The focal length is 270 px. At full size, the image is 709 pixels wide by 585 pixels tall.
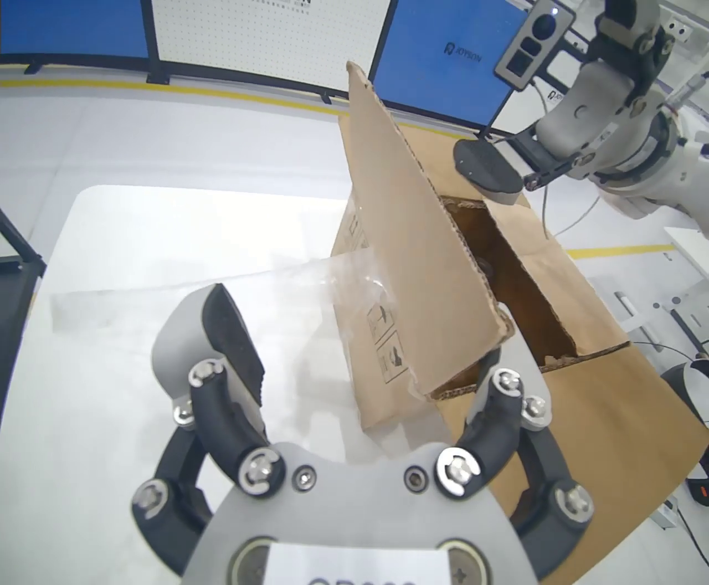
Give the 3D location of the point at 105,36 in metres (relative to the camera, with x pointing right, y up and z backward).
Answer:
(-1.534, 1.542, -1.374)

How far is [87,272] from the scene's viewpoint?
310mm

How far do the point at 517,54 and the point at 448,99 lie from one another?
2.721 metres

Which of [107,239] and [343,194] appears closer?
[107,239]

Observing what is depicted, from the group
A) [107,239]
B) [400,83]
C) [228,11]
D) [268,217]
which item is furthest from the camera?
[400,83]

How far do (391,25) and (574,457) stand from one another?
2.552 m

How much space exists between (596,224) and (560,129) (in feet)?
10.434

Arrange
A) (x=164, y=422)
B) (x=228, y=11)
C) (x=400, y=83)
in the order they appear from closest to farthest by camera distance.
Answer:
(x=164, y=422), (x=228, y=11), (x=400, y=83)

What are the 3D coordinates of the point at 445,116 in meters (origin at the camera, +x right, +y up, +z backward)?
(0.817, 1.685, -2.470)

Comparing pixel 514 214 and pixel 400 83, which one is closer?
pixel 514 214

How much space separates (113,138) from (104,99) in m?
0.440

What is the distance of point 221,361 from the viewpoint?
0.076m

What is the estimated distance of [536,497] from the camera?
66 millimetres

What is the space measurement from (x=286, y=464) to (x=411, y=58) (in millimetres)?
2706

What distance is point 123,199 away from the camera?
0.381 metres

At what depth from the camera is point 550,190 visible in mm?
2504

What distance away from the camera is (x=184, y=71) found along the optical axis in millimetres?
1675

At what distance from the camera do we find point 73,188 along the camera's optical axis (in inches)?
40.99

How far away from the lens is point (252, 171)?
143.1 cm

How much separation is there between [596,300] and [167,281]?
550mm

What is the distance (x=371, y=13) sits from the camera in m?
1.662

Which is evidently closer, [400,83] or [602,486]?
[602,486]

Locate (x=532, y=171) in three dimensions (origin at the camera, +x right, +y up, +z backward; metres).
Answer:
(0.121, 0.085, -0.181)
